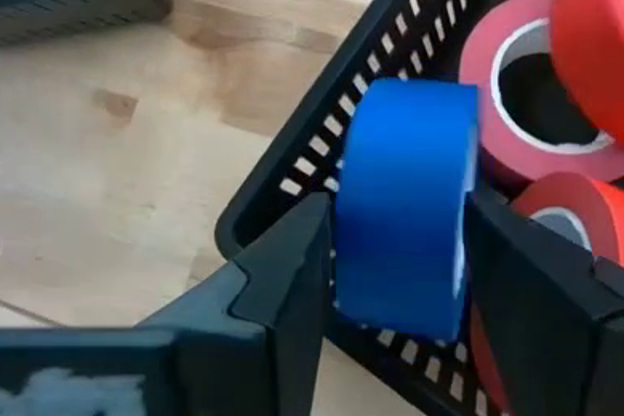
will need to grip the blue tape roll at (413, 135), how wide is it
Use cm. 2.4 cm
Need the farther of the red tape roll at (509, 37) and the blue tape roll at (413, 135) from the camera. The red tape roll
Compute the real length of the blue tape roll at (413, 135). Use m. 0.053 m
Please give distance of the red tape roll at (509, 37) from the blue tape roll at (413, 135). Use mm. 70 mm
